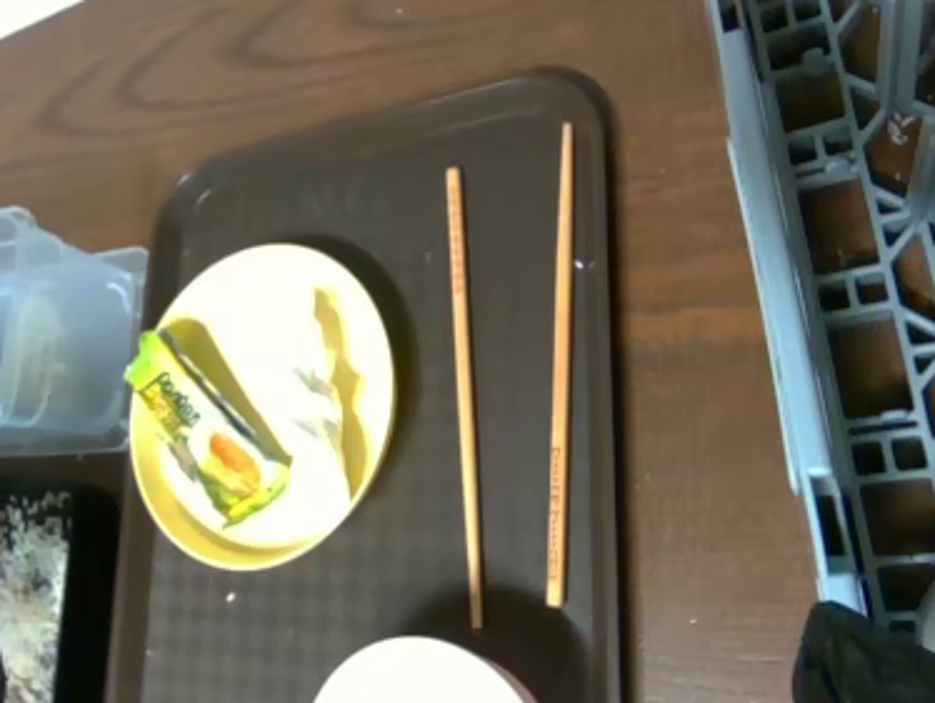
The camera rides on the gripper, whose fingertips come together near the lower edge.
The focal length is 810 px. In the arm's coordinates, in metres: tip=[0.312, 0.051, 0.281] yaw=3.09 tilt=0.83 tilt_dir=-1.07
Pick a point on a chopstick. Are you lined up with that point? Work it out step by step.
Chopstick: pixel (453, 173)
Where the gripper would land if lowered straight down: (730, 615)
Offset right in the picture: about -0.118 m
Offset up in the picture: about 0.228 m
Picture right, in the arm's axes = (cos(yaw), sin(yaw)) = (cos(3.09), sin(3.09)) = (-0.999, 0.052)
Picture up, in the arm's axes = (-sin(yaw), cos(yaw)) = (-0.052, -0.999)
Move = offset right * picture right + offset up * picture up = -0.118 * (-0.999, 0.052) + 0.228 * (-0.052, -0.999) = (0.106, -0.234) m
Goal = tip + move = (0.312, 0.051) + (0.106, -0.234) = (0.418, -0.183) m
Length of the move = sqrt(0.106^2 + (-0.234)^2) = 0.257 m
Lined up (within 0.02 m)? 0.257 >= 0.02, so no
